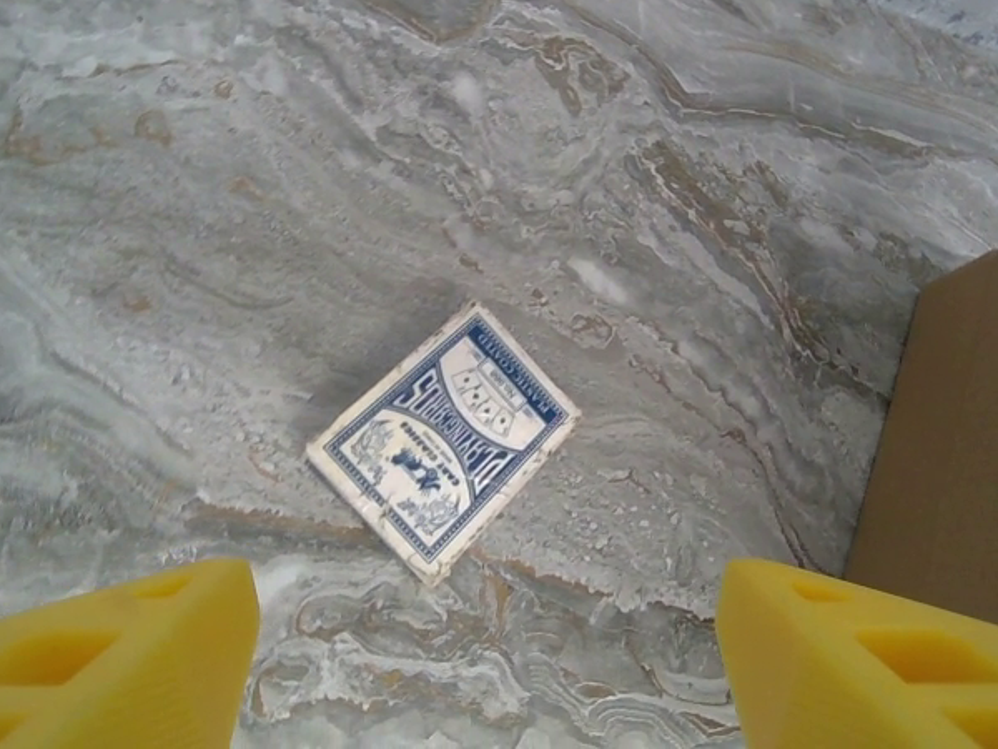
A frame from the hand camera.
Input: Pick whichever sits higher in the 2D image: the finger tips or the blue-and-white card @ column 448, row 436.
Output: The blue-and-white card @ column 448, row 436.
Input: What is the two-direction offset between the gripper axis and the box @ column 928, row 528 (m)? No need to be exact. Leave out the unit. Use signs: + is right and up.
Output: +0.18, -0.11
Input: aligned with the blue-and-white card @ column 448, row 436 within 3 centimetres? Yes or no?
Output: No.
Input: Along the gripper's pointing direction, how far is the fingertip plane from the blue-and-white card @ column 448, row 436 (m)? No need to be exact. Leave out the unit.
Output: 0.14
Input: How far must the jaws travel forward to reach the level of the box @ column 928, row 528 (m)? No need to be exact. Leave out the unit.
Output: 0.14
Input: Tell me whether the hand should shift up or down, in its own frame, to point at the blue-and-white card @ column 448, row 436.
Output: down
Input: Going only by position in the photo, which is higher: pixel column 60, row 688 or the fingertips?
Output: The fingertips.
